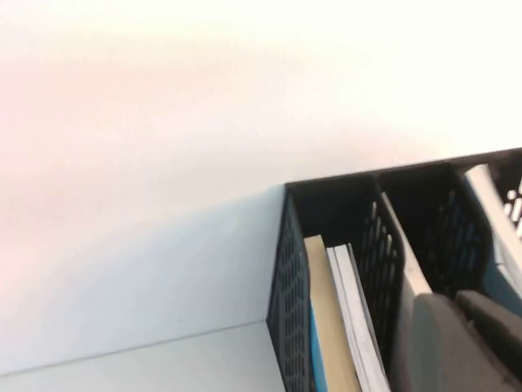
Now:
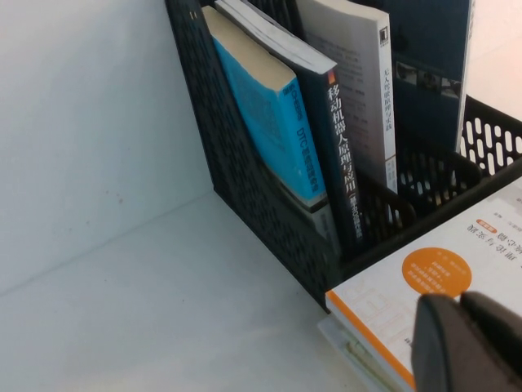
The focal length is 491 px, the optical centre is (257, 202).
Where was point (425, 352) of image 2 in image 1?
on the gripper
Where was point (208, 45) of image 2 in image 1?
[304, 299]
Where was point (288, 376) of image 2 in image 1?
out of view
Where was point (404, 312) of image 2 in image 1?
out of view
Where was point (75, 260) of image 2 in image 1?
[124, 351]
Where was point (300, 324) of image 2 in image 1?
out of view
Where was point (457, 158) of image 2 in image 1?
out of view
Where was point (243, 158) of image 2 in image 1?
[298, 369]
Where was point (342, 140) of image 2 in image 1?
out of view
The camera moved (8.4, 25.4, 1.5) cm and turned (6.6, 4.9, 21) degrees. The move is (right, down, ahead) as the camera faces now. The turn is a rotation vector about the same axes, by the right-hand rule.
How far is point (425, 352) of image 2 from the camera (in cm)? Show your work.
Match in image 1: it moves with the camera, so can't triangulate
Depth by eye ≈ 10.4 cm
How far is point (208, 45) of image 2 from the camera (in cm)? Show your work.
Match in image 1: (304, 299)
Lens distortion: small
Without the rotation = (304, 299) rotated by (-6.6, -4.9, -21) degrees = (306, 341)
Disparity in y = 341 - 45 = 296 px
Pixels from centre = 341 - 202 = 139 px
Depth = (focal length * move down - pixels from centre * move ahead) / disparity = (491 * 25.4 - 139 * 1.5) / 296 = (12471.4 - 208.5) / 296 = 12262.9 / 296 = 41.4 cm
